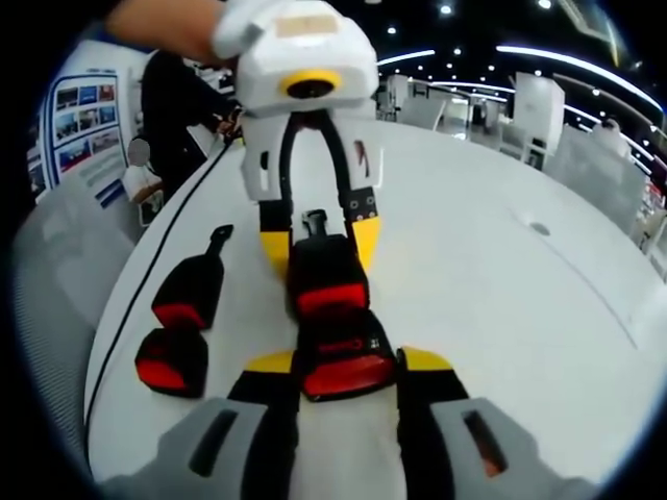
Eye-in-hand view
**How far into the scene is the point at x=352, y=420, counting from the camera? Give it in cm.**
about 9.5 cm

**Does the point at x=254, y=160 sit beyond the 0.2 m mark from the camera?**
nope

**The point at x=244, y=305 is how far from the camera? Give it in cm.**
about 16.0 cm

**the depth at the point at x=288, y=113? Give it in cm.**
about 11.2 cm

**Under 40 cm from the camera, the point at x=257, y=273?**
yep

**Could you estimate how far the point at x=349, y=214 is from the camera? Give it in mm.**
about 154 mm

